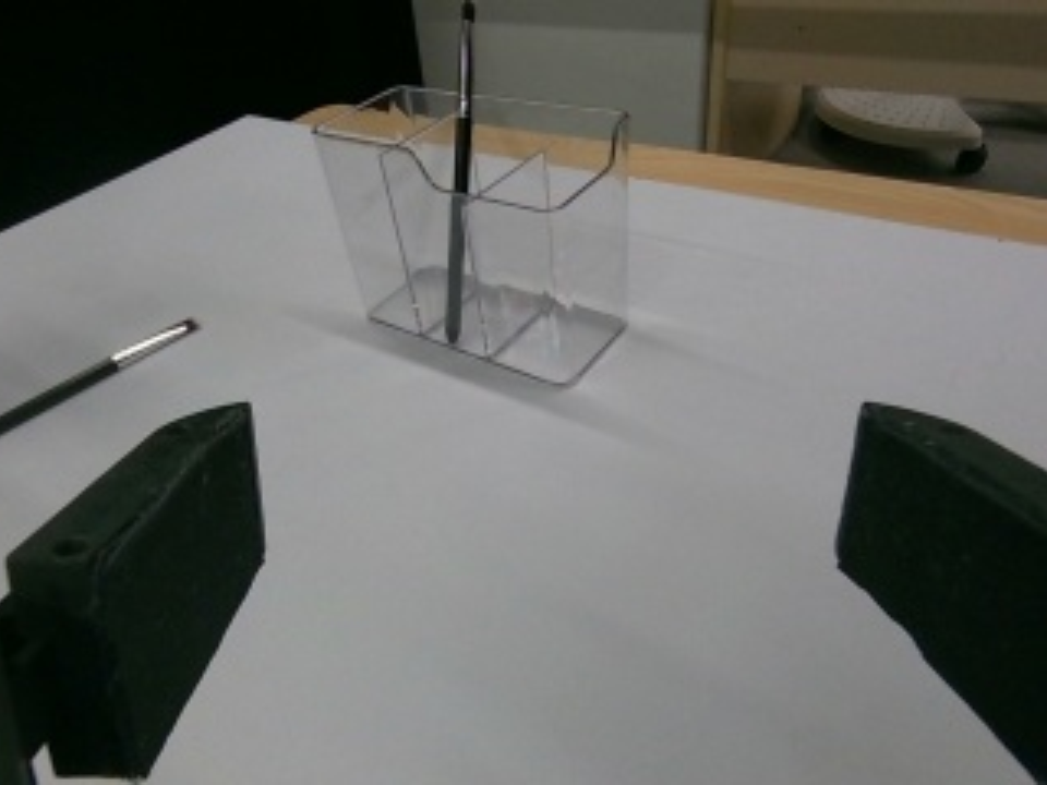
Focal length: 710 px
The real width of the organizer is roughly 133mm.
From the lens, the organizer is about 259mm away.
